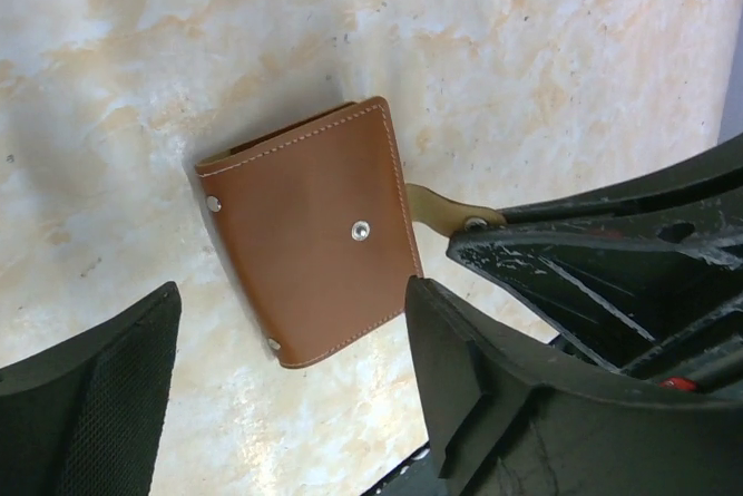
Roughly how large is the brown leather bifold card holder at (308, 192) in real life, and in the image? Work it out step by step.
Actual size ≈ 9.0 cm
Edge pixels: (236, 271), (418, 187)
Apparent size = sqrt((418 - 236)^2 + (271 - 187)^2) = 200 px
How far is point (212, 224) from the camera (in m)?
0.20
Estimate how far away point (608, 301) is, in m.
0.18
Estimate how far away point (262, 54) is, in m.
0.19
